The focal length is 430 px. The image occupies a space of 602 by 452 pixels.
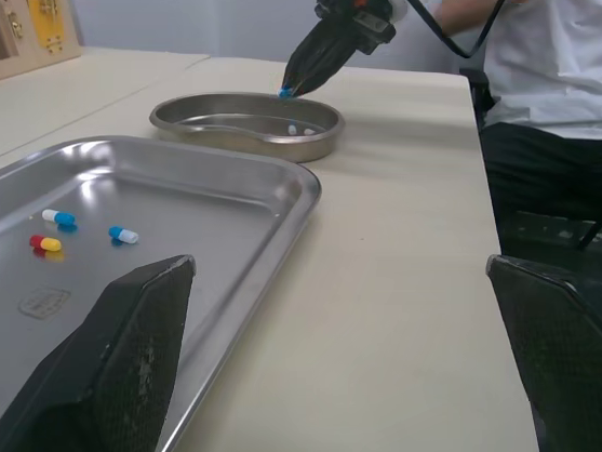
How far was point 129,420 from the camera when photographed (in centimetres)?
6.5

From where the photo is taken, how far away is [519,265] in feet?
0.294

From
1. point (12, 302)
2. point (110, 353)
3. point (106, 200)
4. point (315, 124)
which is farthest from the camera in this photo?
point (315, 124)

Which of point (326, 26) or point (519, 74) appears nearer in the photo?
point (326, 26)

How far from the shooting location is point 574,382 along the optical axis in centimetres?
7.0

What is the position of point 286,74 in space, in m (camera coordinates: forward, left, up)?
(0.377, 0.012, 0.135)

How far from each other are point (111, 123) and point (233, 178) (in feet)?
0.678

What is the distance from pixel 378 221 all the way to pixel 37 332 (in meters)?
0.202

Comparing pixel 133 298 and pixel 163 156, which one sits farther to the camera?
pixel 163 156

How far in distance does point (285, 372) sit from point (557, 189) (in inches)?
36.92

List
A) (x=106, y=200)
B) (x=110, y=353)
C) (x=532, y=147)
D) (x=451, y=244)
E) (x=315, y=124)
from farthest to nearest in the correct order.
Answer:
(x=532, y=147) > (x=315, y=124) > (x=106, y=200) > (x=451, y=244) > (x=110, y=353)

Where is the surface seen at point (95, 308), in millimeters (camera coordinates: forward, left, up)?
(70, 34, -14)

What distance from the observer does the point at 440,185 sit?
32.8cm

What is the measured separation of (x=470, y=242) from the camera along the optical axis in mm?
264

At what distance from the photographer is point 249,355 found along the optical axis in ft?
0.617

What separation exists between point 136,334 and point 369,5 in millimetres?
330

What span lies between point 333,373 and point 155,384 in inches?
4.64

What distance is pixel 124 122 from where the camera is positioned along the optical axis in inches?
17.17

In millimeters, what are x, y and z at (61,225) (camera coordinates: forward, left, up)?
(272, 153, 0)

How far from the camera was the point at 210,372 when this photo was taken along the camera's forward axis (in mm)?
151

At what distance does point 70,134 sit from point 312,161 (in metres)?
0.237

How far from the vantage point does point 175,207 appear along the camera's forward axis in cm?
29.3

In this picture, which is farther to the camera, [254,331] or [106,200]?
[106,200]
